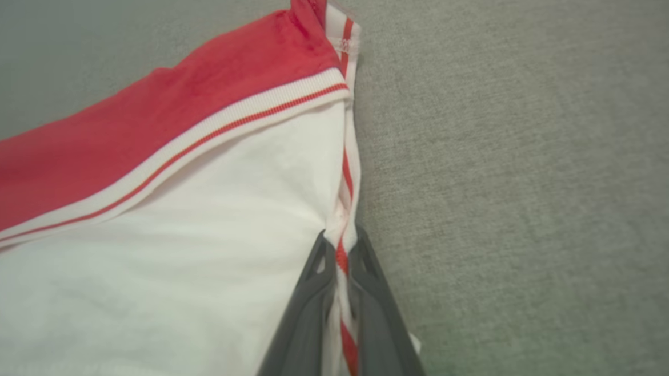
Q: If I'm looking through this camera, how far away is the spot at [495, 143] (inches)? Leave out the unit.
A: 4.1
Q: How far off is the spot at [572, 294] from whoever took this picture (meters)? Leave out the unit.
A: 0.077
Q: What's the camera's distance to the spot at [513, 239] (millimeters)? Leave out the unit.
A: 87
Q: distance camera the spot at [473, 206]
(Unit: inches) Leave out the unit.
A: 3.7
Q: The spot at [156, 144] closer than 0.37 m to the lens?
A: yes
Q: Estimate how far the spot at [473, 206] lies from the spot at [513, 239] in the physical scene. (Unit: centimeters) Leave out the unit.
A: 1.6
